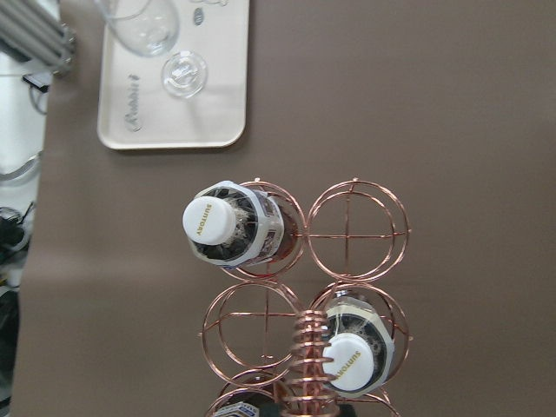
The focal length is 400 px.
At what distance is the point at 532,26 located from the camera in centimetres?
56.3

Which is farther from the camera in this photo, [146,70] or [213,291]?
[146,70]

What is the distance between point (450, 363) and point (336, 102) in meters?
0.39

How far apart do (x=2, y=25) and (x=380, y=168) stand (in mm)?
514

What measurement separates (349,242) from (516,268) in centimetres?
22.0

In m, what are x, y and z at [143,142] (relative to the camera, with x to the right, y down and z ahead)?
(-0.199, -0.102, 0.598)

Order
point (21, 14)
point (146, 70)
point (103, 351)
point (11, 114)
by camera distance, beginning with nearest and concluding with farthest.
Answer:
point (21, 14) < point (103, 351) < point (146, 70) < point (11, 114)

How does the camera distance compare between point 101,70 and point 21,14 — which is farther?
point 101,70

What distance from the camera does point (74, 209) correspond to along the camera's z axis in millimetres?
597

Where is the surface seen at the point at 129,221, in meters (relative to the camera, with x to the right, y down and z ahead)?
(-0.217, 0.016, 0.588)

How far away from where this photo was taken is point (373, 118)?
571mm

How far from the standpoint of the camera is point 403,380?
0.53m

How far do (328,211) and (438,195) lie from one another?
0.492 feet

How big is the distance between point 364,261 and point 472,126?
9.41 inches

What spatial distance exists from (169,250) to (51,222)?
0.19m

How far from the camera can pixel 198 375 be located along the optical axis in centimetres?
55.5

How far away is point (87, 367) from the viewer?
569 mm

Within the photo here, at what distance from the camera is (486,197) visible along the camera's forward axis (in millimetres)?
545

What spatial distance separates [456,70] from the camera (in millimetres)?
567

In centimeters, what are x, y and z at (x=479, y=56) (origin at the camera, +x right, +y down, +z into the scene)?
(28.2, -21.8, 56.6)

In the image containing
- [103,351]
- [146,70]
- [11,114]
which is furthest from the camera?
[11,114]

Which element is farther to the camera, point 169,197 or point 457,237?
point 169,197

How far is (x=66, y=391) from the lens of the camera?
568 mm
